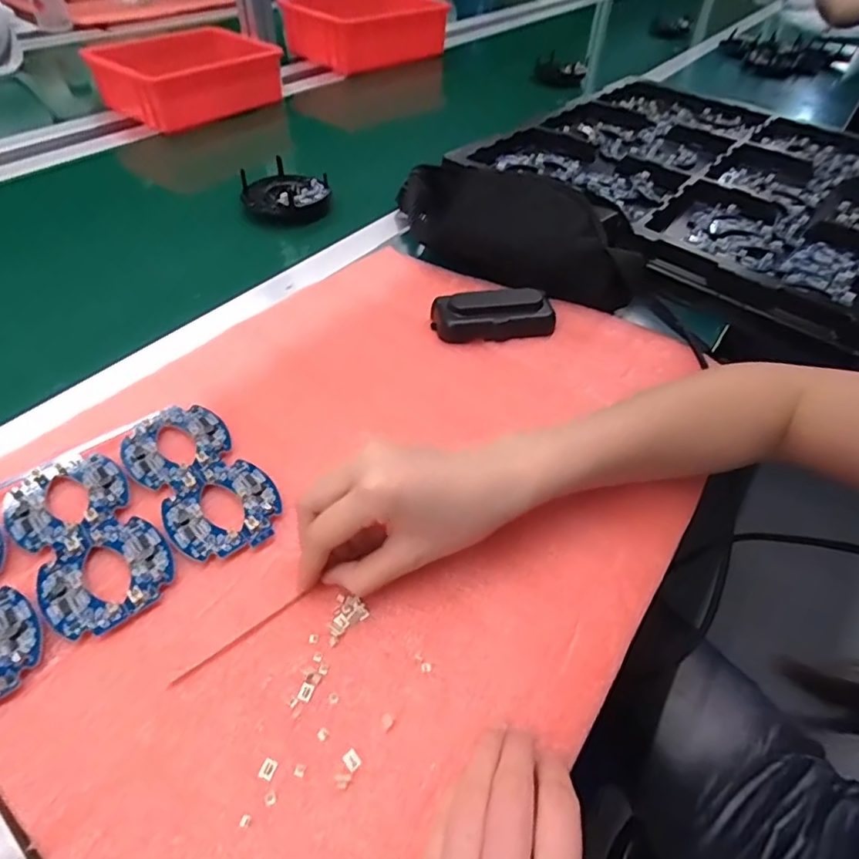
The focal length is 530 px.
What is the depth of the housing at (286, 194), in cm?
62.7
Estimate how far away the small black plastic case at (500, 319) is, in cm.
46.8
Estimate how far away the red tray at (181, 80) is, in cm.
80.6
